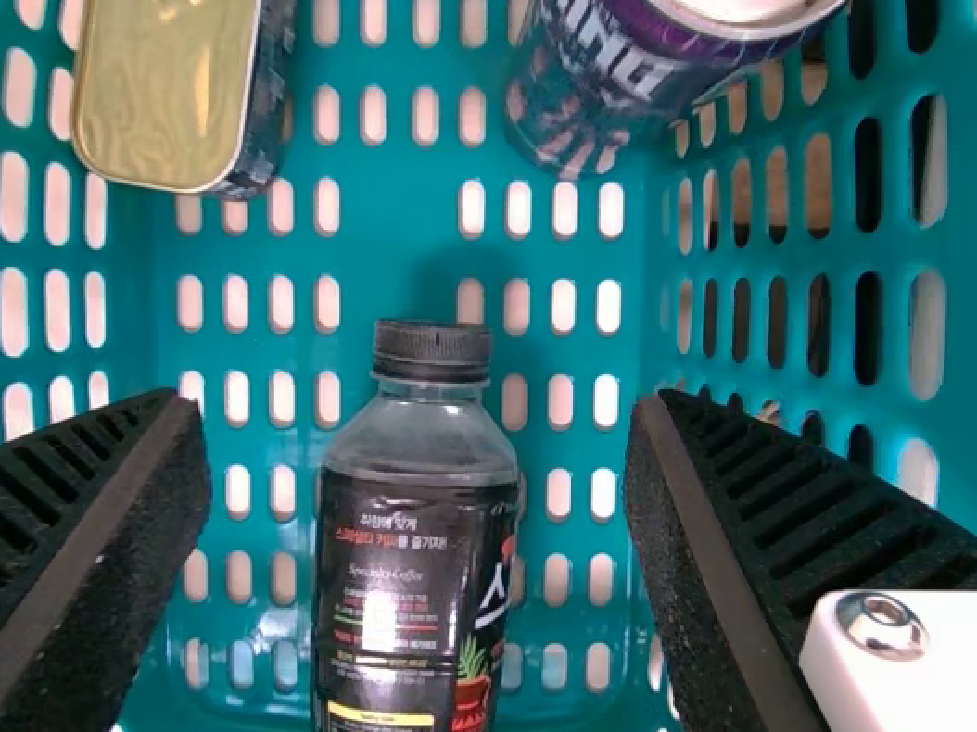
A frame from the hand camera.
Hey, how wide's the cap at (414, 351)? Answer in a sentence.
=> The breadth of the cap at (414, 351) is about 0.018 m.
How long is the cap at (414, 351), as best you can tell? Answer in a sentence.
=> From one end to the other, the cap at (414, 351) is roughly 0.038 m.
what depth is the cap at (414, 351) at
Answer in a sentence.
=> Along the camera's viewing axis, the cap at (414, 351) is 0.228 m out.
